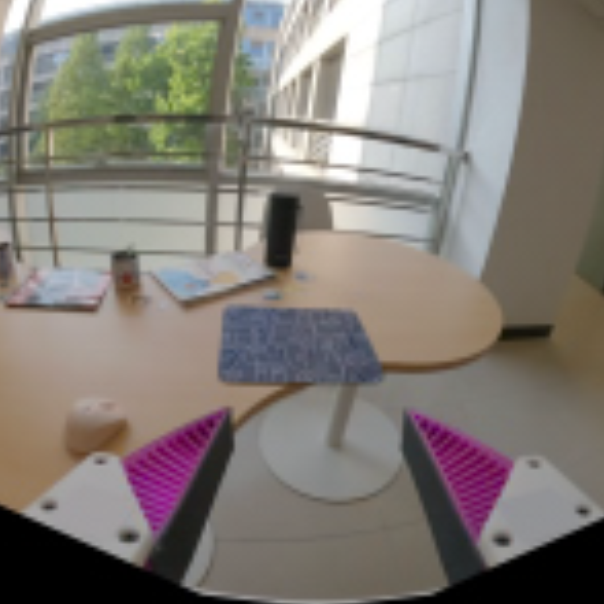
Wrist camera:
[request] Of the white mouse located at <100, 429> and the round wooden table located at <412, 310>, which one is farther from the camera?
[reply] It's the round wooden table.
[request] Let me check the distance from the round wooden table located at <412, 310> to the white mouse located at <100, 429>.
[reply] Somewhere around 75.1 cm.
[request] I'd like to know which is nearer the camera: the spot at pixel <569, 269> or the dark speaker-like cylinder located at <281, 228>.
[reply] The dark speaker-like cylinder located at <281, 228>, it seems.
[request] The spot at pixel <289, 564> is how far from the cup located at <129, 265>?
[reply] Somewhere around 100.6 cm.
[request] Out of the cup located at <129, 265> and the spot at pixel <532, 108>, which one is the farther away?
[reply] the spot at pixel <532, 108>
